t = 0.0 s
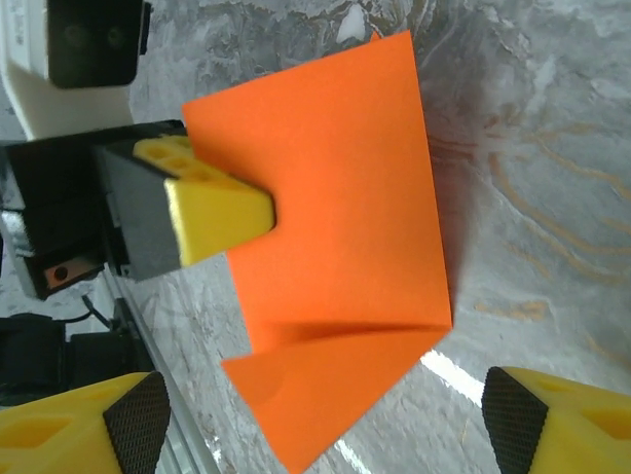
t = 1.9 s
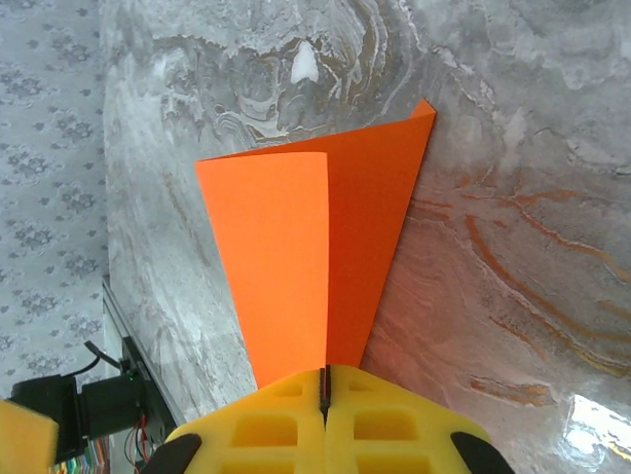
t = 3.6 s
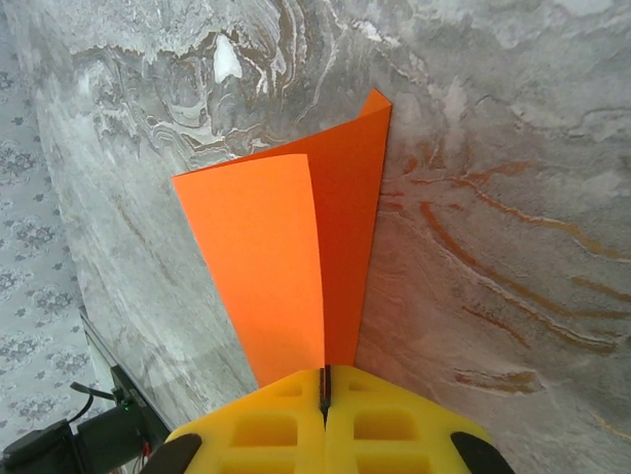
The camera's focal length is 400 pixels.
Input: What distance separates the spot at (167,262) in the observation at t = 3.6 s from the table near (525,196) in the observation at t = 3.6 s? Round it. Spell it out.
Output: twenty-four centimetres
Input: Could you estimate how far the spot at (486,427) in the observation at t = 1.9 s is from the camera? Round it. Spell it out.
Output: twelve centimetres
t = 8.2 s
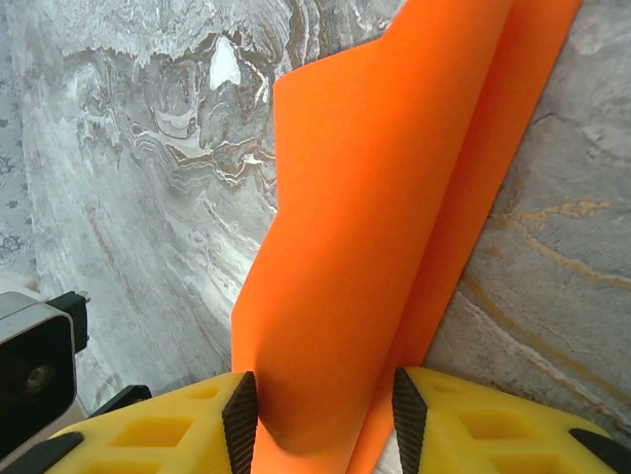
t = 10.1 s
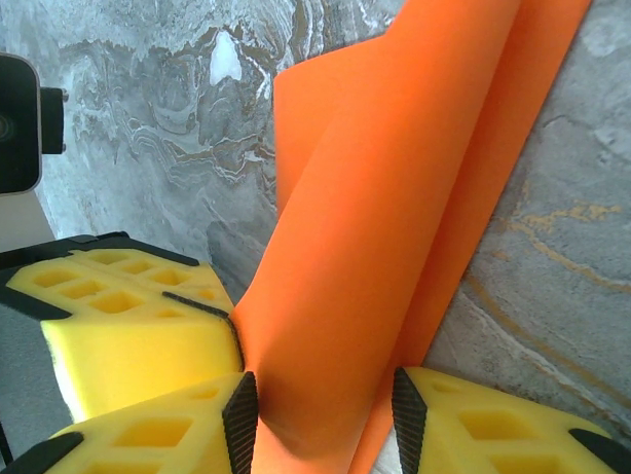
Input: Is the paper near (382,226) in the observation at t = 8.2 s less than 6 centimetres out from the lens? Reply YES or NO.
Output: NO
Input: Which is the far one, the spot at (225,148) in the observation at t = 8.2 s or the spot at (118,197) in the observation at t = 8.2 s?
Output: the spot at (118,197) in the observation at t = 8.2 s
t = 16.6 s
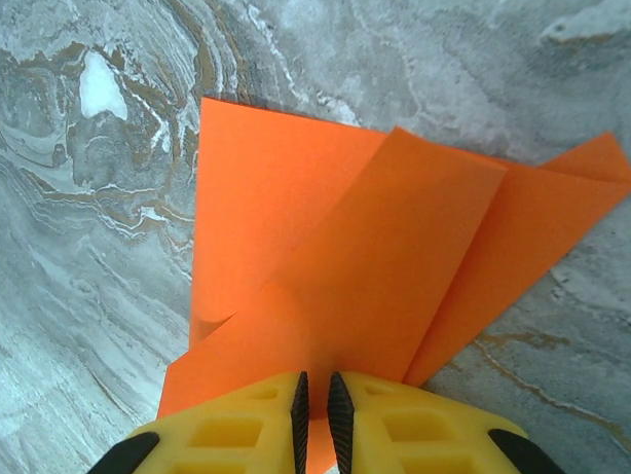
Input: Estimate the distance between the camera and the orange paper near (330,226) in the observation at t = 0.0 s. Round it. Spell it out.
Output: fifteen centimetres
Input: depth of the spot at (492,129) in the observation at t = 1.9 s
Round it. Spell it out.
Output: eleven centimetres
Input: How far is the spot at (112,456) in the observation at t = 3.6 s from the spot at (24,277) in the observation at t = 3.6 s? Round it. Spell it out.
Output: thirty-six centimetres
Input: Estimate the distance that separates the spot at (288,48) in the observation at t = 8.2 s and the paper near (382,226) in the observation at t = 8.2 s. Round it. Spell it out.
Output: seven centimetres
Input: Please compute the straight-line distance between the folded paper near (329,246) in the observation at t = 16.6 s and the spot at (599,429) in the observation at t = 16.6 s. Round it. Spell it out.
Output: six centimetres
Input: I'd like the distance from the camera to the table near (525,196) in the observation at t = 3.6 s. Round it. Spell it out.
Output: nine centimetres
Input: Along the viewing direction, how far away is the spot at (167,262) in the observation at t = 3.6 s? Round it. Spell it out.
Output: twenty-eight centimetres
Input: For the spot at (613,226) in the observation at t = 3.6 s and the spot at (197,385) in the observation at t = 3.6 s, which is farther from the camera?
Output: the spot at (197,385) in the observation at t = 3.6 s
